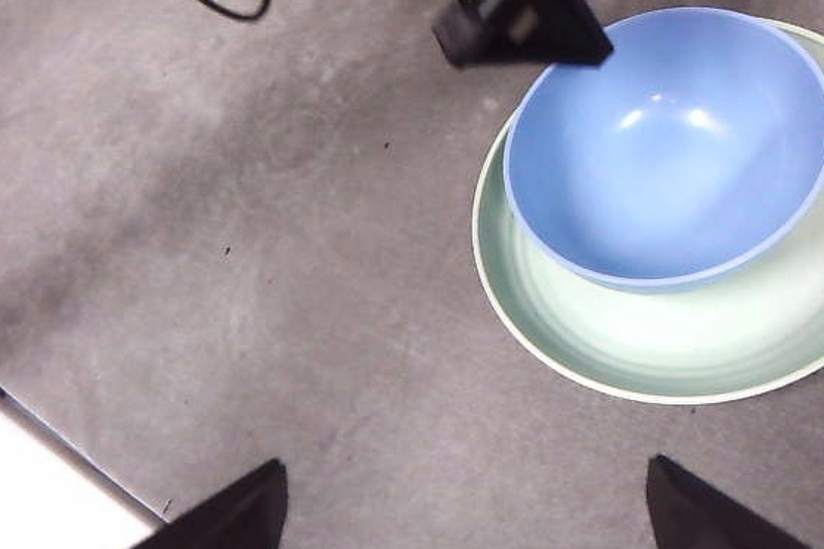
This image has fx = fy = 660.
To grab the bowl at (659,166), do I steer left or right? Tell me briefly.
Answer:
right
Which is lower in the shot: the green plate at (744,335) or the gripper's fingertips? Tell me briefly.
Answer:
In the shot, the gripper's fingertips appear lower than the green plate at (744,335).
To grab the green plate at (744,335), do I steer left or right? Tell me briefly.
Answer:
right
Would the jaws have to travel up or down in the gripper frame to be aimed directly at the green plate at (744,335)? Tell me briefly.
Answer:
The gripper should go down.
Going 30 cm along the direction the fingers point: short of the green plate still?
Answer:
no
